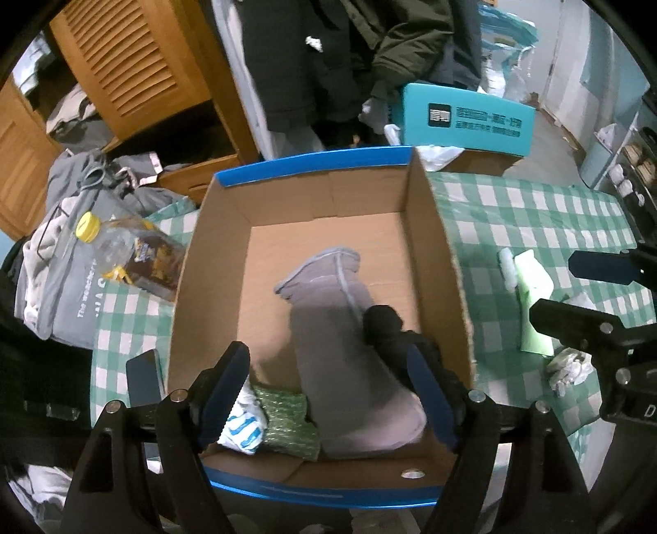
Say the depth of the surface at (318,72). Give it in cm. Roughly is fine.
39 cm
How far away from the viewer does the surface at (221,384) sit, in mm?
81 mm
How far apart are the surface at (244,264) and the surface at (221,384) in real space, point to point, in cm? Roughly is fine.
26 cm
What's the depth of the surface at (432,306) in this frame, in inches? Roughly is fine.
9 in
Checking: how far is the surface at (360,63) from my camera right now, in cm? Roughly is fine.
42 cm
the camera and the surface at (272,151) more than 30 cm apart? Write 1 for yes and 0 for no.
1
